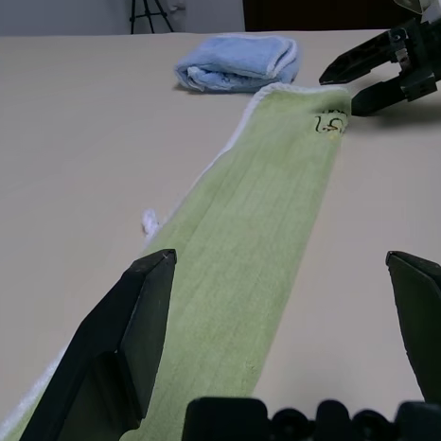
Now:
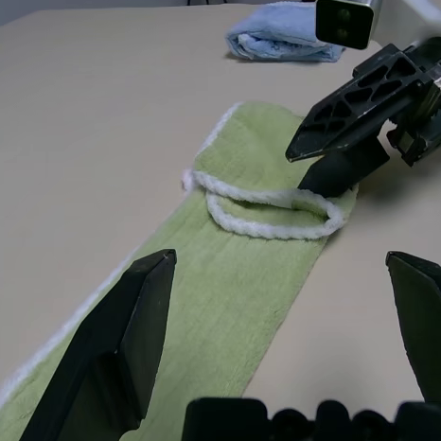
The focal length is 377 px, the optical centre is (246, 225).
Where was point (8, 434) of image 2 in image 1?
out of view
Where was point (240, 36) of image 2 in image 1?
[190, 68]
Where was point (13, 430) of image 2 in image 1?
out of view
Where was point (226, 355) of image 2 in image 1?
hidden
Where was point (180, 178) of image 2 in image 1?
[139, 220]
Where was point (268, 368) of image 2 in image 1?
hidden
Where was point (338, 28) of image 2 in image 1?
moved
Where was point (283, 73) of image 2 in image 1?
[235, 104]
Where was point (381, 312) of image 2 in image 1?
[355, 352]
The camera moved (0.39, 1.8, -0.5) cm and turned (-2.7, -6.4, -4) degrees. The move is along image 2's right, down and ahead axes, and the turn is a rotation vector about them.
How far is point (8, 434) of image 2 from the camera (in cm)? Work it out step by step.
In image 1: out of view, so can't triangulate
Depth ≈ 18.9 cm
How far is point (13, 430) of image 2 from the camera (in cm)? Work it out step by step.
In image 1: out of view, so can't triangulate
Depth ≈ 19.1 cm
